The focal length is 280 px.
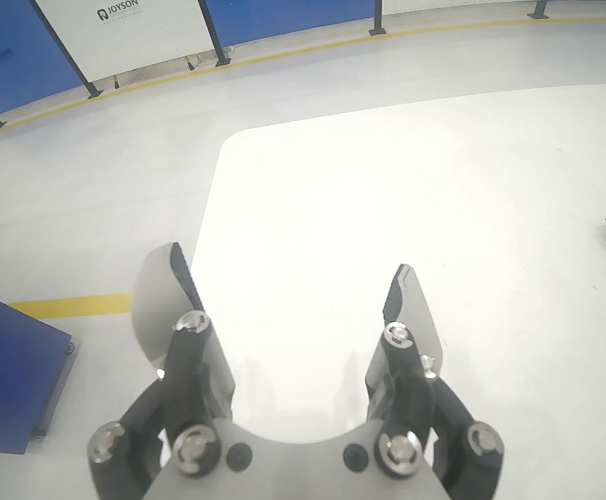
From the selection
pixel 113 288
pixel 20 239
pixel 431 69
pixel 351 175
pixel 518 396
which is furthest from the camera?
pixel 431 69

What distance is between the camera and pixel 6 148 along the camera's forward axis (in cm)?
273.4

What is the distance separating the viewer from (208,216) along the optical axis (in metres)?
0.413

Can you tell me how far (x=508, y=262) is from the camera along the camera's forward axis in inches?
11.41

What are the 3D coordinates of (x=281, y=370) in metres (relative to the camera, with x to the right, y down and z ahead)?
(-0.021, 0.117, 0.259)

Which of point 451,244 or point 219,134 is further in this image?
point 219,134

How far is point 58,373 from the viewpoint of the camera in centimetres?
105.1

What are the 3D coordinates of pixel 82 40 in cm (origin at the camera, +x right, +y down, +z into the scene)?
(-226.5, -215.9, 271.1)

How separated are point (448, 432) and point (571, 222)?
363 millimetres

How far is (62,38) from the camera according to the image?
2.661m

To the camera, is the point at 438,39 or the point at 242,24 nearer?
the point at 438,39

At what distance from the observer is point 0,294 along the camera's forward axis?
142.3 cm

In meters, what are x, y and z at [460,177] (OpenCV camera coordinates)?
(0.215, -0.099, 0.377)

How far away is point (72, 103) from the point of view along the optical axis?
3.107 meters

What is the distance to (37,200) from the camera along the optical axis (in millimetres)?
1956

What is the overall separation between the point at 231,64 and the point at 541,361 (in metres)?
3.451

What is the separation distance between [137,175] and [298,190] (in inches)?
75.13

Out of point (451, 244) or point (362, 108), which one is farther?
point (362, 108)

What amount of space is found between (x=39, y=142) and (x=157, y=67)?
148.6cm

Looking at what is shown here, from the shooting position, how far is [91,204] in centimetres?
177.8

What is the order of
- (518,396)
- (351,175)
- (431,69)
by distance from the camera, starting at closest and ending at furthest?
(518,396) < (351,175) < (431,69)

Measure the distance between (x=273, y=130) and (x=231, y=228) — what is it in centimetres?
24.4

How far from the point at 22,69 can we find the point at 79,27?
0.947m
